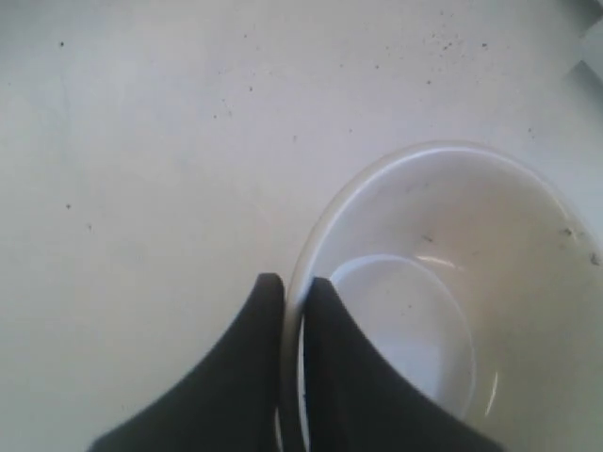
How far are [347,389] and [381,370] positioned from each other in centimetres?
1.1

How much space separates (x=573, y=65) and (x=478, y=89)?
56mm

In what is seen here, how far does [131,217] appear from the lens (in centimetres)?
19.6

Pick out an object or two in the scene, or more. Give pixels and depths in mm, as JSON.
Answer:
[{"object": "bowl", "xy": [443, 312], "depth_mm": 165}]

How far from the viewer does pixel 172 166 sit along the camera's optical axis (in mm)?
203

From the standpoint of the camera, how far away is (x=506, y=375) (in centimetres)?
15.8

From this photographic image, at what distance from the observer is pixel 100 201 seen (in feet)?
0.643

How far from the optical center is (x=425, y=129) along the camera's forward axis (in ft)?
0.728

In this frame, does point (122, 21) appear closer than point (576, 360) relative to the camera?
No

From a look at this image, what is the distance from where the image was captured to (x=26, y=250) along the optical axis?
0.615 feet

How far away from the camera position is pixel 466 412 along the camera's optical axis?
160 mm

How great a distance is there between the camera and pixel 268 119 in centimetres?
21.4

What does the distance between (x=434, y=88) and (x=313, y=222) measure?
0.092m

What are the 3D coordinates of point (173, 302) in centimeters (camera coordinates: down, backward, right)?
(3.9, -18.8, -5.1)

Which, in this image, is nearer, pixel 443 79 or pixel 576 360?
pixel 576 360

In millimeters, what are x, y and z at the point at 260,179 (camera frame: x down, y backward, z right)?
(-12, -206, -18)

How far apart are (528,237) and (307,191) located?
0.091 metres
